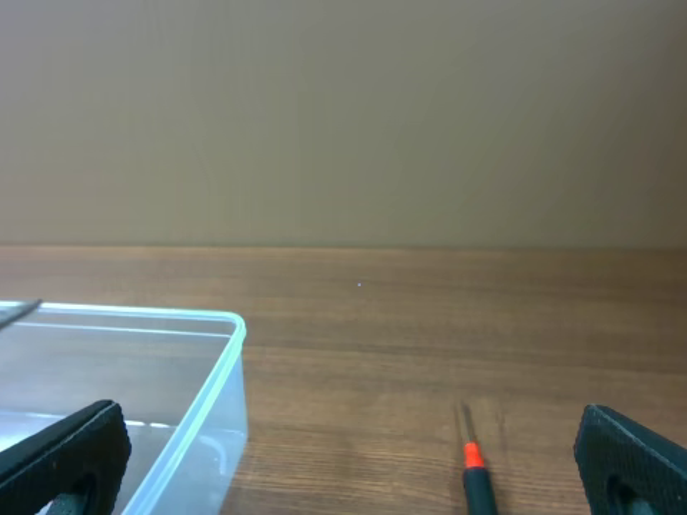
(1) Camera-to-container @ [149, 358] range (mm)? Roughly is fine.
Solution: 342 mm
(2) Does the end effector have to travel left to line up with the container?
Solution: Yes
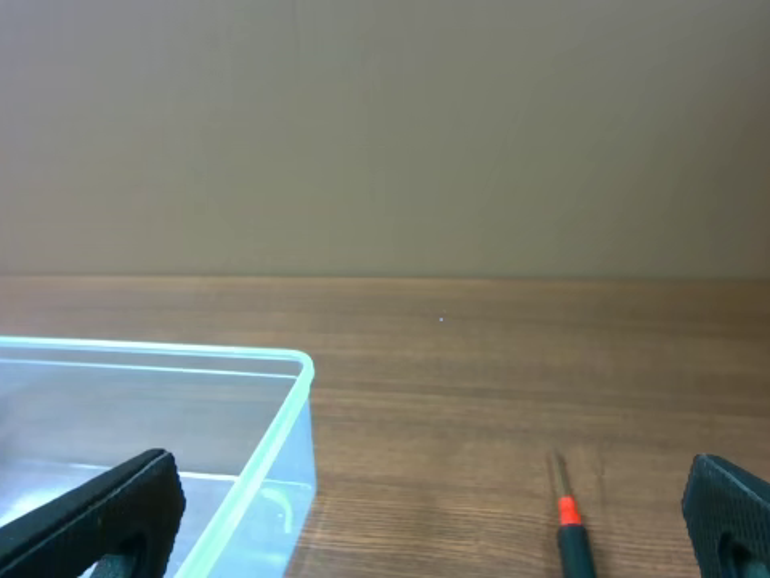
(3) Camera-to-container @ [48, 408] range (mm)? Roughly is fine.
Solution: 365 mm
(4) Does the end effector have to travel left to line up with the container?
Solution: Yes
